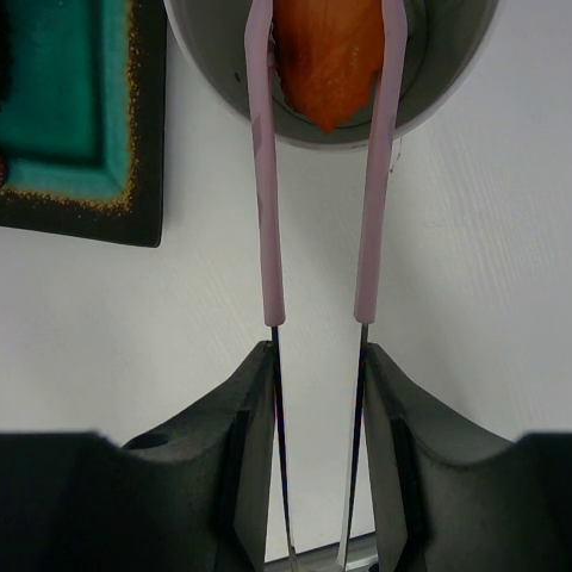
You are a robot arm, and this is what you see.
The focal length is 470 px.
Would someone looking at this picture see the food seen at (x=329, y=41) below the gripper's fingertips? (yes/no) No.
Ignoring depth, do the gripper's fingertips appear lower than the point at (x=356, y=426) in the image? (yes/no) No.
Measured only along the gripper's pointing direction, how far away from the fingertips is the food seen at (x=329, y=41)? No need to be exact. Estimated 4 centimeters.
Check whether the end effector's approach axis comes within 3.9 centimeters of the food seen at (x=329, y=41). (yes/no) no
